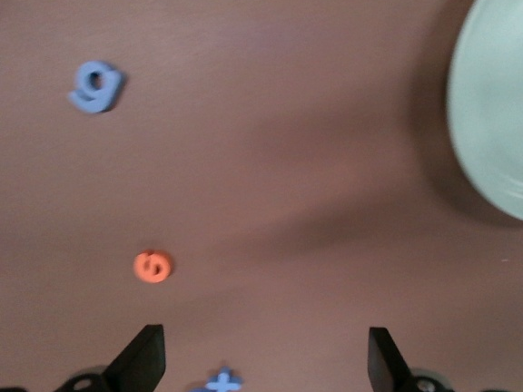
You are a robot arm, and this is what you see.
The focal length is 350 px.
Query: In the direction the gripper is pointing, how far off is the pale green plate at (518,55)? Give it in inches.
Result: 3.0 inches
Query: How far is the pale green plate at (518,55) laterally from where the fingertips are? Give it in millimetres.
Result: 157 millimetres right
